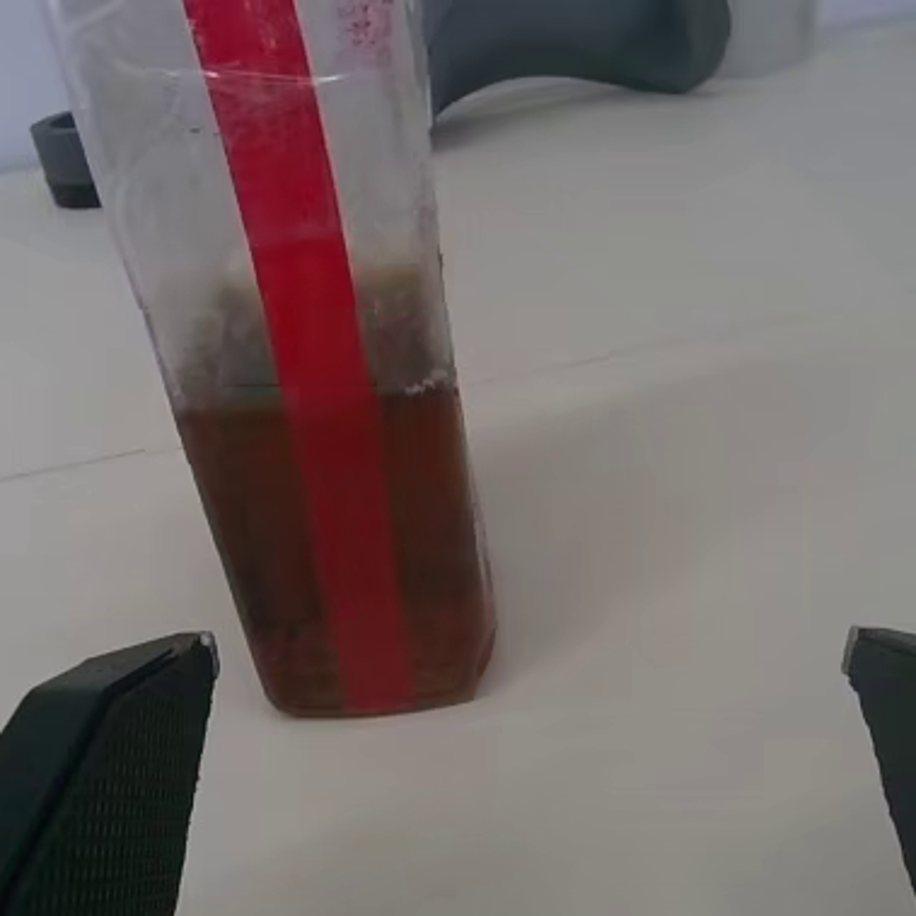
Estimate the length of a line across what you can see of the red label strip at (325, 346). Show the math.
Physical span ≈ 1.3 cm
Edge pixels: (276, 358), (361, 339)
Span in pixels = √((361 - 276)² + (358 - 339)²) = 87 px
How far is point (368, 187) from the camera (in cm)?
13.2
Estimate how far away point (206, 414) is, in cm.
14.6
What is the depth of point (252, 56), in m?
0.12
